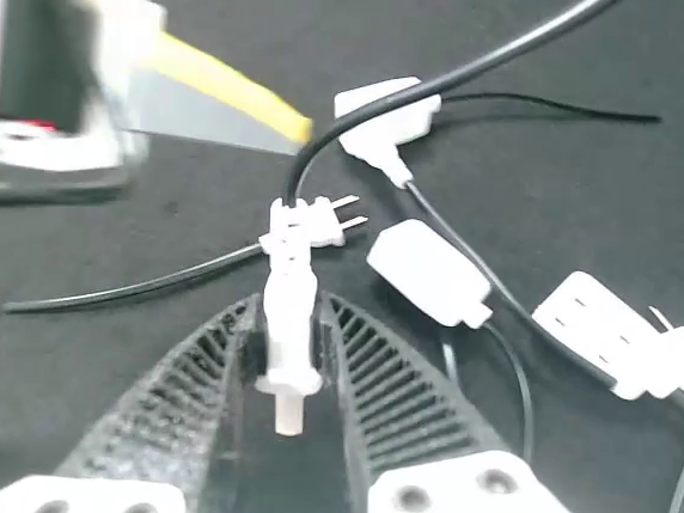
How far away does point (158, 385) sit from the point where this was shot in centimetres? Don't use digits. ten centimetres
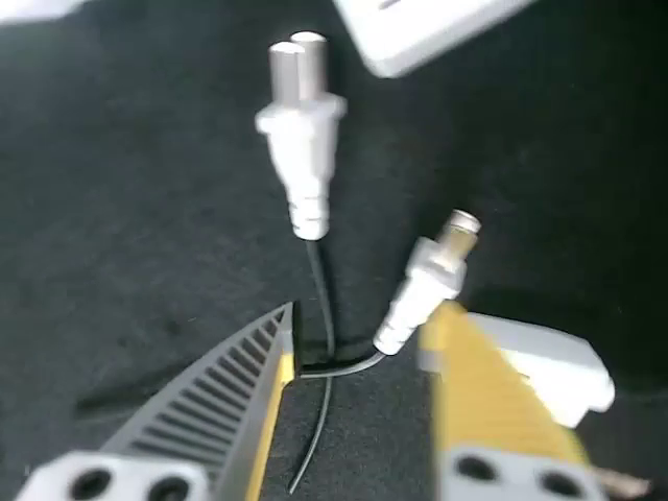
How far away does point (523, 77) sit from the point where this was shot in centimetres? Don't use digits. thirteen centimetres
